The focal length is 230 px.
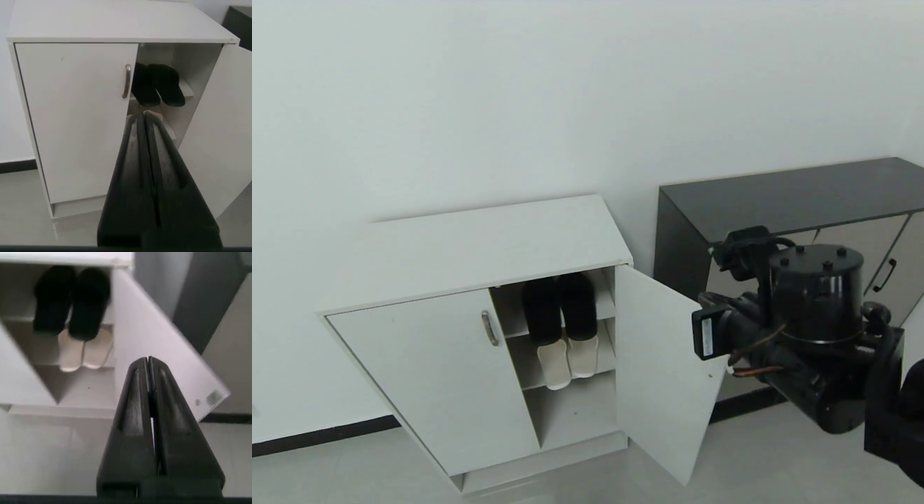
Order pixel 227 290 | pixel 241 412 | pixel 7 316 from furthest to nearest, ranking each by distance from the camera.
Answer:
pixel 241 412 → pixel 7 316 → pixel 227 290

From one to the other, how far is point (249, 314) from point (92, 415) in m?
0.847

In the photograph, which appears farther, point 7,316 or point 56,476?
point 56,476

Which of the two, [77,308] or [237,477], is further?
[237,477]

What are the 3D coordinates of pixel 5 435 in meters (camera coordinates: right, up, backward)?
(-0.579, -0.273, -1.116)

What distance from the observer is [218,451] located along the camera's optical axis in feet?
3.589

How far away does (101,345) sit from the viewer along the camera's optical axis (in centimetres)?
84.8

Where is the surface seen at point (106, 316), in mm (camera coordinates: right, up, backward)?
(-52, 167, -620)

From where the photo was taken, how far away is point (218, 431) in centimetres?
113.0

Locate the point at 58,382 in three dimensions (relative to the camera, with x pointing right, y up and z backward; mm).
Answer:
(-306, -20, -1053)

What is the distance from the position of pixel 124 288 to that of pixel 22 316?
33.6 centimetres

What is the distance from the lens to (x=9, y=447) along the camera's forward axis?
3.592 ft

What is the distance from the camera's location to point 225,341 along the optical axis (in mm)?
537

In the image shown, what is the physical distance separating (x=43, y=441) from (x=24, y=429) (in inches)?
4.45

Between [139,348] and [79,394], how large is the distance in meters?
0.652

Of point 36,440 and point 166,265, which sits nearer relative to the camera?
point 166,265

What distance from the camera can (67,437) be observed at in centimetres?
111.6

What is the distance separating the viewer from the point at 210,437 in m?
1.115

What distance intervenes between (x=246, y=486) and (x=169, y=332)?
1.042 metres

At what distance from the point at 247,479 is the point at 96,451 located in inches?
28.17

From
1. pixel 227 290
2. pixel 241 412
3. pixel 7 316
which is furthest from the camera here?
pixel 241 412

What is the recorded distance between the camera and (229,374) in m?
0.676

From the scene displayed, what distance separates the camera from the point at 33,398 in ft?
3.066
